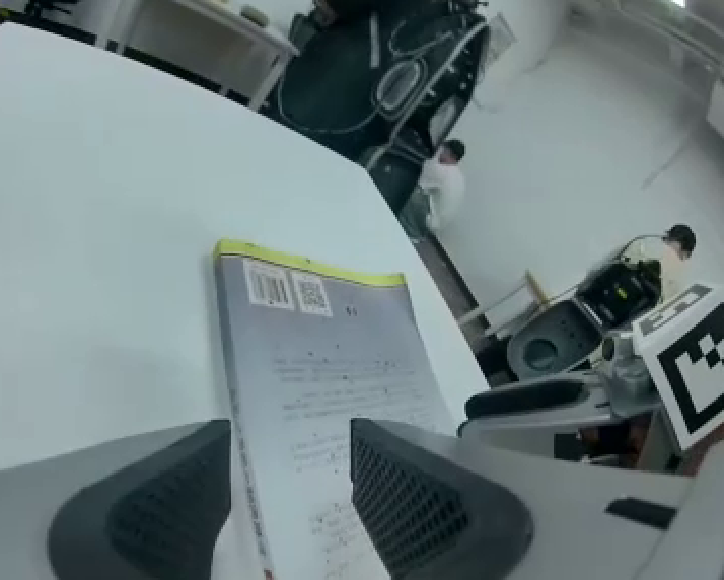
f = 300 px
Out of the spot at (x=520, y=147) and the spot at (x=400, y=238), which one is the farther away?
the spot at (x=520, y=147)
Please report the distance between the lens and the spot at (x=149, y=368). Roughly is fine. Spell it out.
five inches
Relative to the spot at (x=274, y=155), how far back does the spot at (x=432, y=301) sit? Roughly is fine. Spell it out.
three inches
Quick one: depth of the spot at (x=461, y=274)? Roughly is fine. Spell it out.
one hundred thirty-two inches
Tell me the distance between the spot at (x=400, y=238) and the spot at (x=432, y=301). Roughly is fine. Spell it out.
five inches
Depth of the spot at (x=230, y=402) from the viewer? Roughly is fine. Spell it out.
six inches
